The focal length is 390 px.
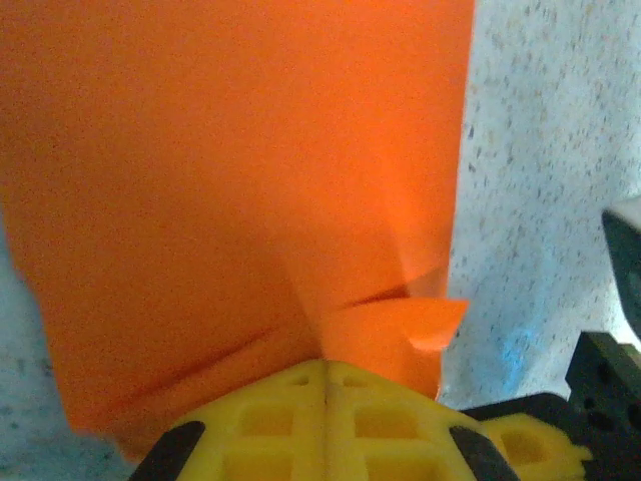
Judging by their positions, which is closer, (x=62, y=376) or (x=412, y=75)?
(x=62, y=376)

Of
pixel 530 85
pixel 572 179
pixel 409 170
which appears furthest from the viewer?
pixel 572 179

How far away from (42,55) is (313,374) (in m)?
0.07

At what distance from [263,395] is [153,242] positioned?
3.5 cm

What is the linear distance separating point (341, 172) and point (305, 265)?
2.1 cm

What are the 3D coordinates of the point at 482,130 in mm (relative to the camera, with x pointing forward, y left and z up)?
(112, -47, 32)

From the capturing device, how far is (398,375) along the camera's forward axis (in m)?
0.11

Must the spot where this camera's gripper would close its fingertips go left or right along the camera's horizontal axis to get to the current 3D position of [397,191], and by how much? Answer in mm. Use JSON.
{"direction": "right", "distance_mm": 17}

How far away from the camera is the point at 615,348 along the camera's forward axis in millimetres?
126

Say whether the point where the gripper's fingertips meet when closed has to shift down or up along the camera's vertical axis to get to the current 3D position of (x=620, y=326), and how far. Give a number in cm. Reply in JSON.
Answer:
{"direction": "down", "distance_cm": 2.1}

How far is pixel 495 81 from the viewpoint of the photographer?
0.11m

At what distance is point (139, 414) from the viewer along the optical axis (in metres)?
0.07

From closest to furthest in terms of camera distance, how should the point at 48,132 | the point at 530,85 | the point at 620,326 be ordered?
the point at 48,132 < the point at 530,85 < the point at 620,326

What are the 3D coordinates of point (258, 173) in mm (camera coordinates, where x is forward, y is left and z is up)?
(71, 11, 12)

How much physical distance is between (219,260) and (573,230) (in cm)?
16.1

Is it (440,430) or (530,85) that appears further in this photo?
(530,85)

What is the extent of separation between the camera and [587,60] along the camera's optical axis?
0.463 ft

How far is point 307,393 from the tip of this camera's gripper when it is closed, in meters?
0.02

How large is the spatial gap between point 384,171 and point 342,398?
0.05 m

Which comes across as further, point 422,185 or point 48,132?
point 422,185

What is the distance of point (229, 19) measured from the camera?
0.208 feet

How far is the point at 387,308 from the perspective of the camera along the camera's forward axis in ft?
0.33

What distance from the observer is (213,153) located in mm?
66

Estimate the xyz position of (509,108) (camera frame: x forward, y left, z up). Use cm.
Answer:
(11.8, -5.8, 4.0)

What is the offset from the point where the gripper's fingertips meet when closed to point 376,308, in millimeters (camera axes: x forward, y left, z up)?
(6, -13, 17)

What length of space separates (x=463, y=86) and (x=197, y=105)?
0.07m

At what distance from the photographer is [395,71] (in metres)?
0.09
